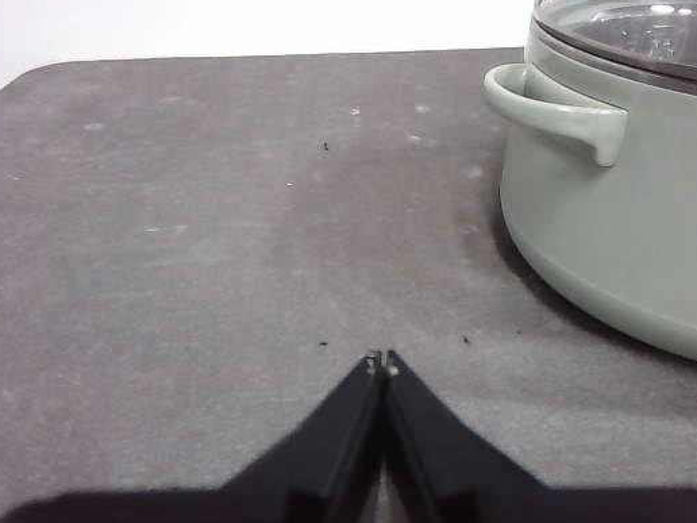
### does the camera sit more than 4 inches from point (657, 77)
Yes.

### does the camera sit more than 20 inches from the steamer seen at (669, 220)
No.

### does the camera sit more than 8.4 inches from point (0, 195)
Yes.

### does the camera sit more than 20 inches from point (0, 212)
No.

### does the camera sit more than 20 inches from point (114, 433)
No.

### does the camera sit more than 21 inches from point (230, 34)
Yes.

